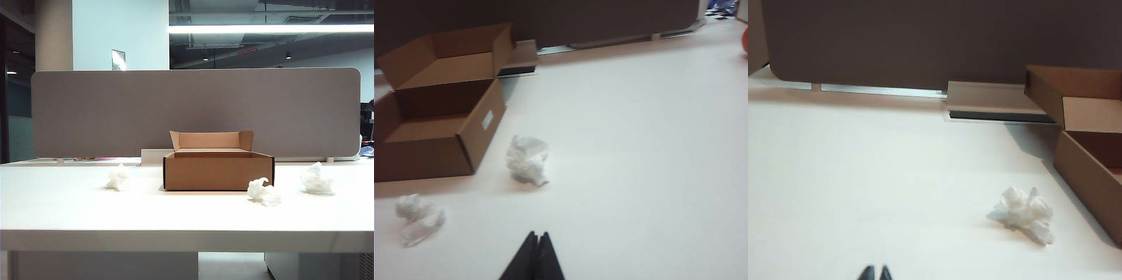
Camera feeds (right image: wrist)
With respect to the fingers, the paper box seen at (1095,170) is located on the right.
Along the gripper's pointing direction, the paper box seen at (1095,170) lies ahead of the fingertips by 27.5 cm.
